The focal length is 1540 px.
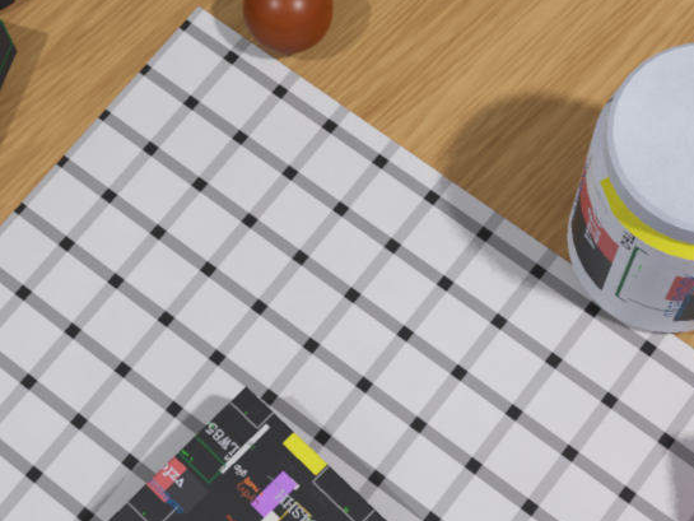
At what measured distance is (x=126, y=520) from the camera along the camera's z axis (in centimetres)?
59.2

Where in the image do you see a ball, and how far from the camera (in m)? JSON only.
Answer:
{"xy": [288, 8], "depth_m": 0.658}

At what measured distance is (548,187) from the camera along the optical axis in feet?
2.19

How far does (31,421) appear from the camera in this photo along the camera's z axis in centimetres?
63.7

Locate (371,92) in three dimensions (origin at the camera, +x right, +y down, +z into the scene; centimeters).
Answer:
(1.1, -7.4, 68.6)

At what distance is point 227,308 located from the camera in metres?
0.65

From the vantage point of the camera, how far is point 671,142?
552 mm

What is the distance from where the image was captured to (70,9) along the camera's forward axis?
705 mm

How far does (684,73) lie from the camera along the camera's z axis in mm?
561

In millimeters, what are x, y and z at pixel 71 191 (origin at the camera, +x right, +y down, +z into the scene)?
(-120, -30, 673)

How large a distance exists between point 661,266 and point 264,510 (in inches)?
6.95

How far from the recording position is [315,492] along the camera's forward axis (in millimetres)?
594
